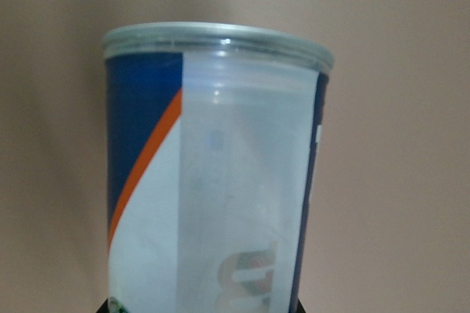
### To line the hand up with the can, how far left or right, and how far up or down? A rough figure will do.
right 1 centimeter, up 9 centimeters

